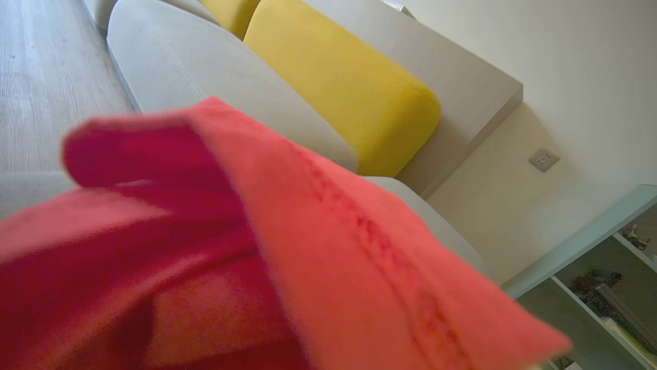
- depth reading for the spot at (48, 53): 93.0 cm
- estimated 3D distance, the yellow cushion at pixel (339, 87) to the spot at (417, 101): 31.1 cm
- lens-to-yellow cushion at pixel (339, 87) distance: 96.5 cm
